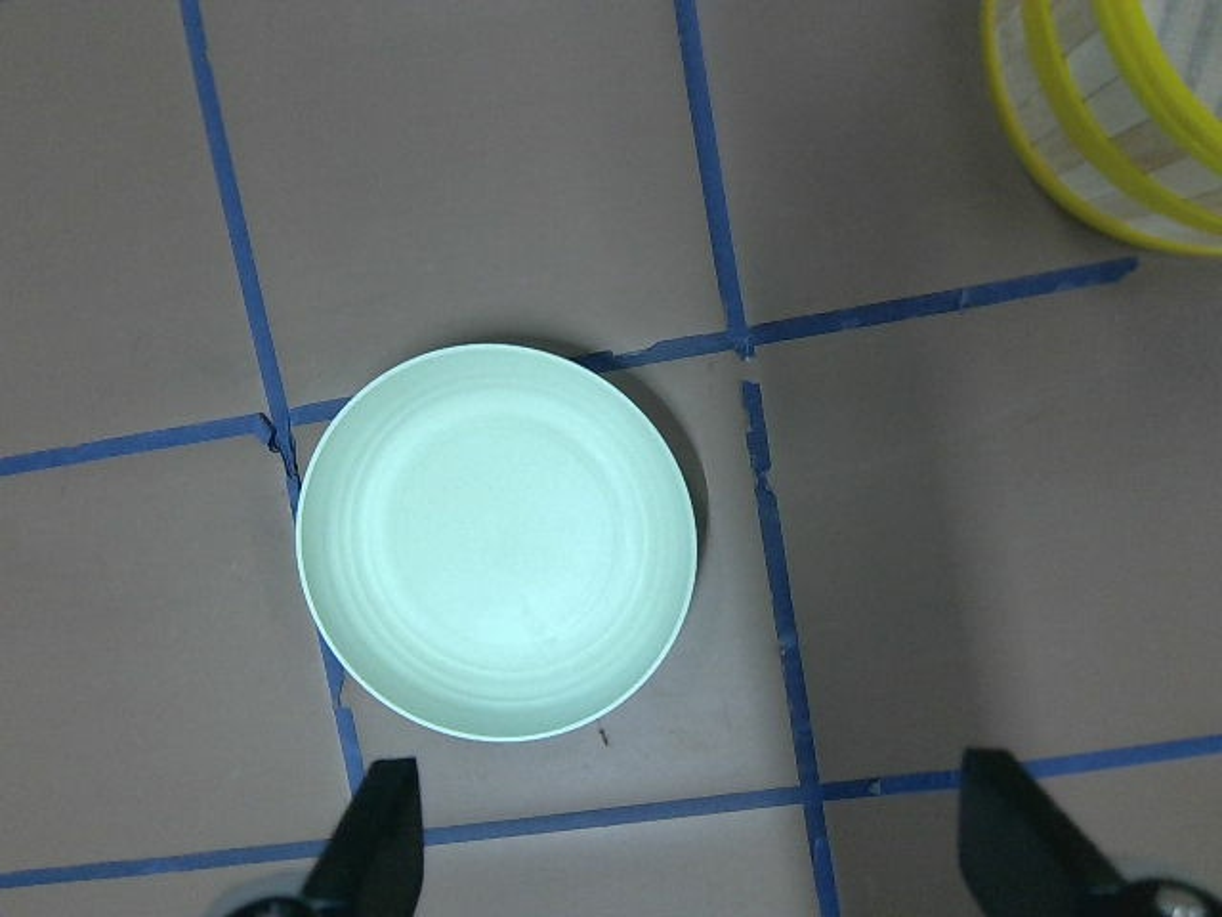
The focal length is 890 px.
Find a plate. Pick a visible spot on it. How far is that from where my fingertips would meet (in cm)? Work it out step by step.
Where the fingertips would meet: pixel (684, 779), depth ≈ 16.0 cm
Plate: pixel (499, 524), depth ≈ 45.6 cm
Ahead = object depth − fingertip depth = 45.6 − 16.0 = 29.6 cm
Right of the fingertips ≈ -7.3 cm
Down from the fingertips ≈ -2.5 cm
Total distance = √(ahead² + right² + down²) = √(29.6² + (-7.3)² + (-2.5)²) = 30.6 cm
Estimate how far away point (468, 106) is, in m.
0.435
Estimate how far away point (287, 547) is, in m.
0.473
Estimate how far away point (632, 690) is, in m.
0.432
